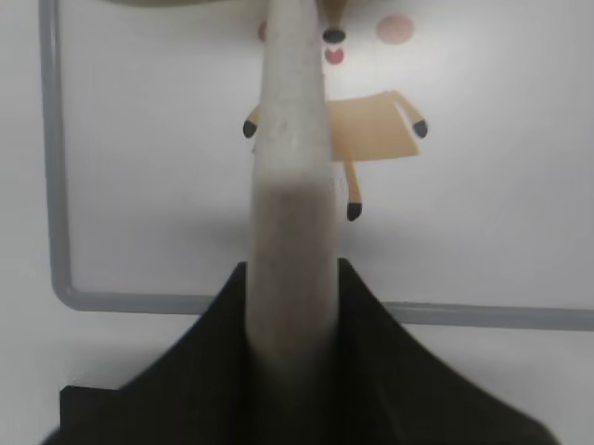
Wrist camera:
1. The knife handle near <290, 185> — depth?
A. 0.063 meters
B. 0.090 meters
B
2. The spot at <188, 220> — depth?
A. 0.093 meters
B. 0.177 meters
B
3. The spot at <319, 366> — depth?
A. 0.090 meters
B. 0.053 meters
A
4. The spot at <377, 361> — depth?
A. 0.119 meters
B. 0.074 meters
B
5. The spot at <129, 264> — depth?
A. 0.331 meters
B. 0.182 meters
B
6. The spot at <88, 159> — depth?
A. 0.087 meters
B. 0.181 meters
C. 0.376 meters
B
7. In the actual world, the spot at <548, 112> is how far from the knife handle near <290, 185>?
A. 0.058 meters
B. 0.114 meters
B
